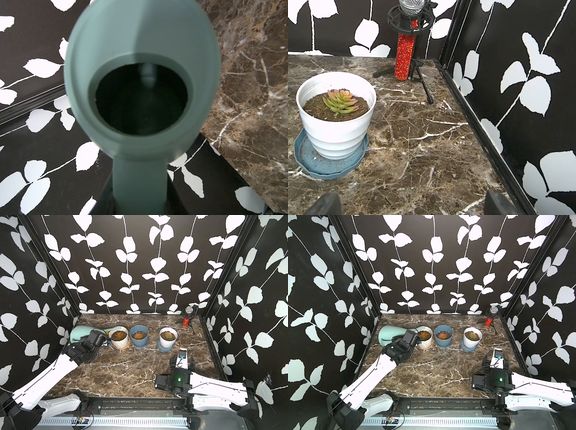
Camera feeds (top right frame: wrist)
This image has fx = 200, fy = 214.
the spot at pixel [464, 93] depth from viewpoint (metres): 0.71
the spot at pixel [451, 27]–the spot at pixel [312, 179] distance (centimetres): 61
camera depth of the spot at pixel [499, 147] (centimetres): 58
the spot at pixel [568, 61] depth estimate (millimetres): 406
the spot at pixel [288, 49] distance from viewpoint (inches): 22
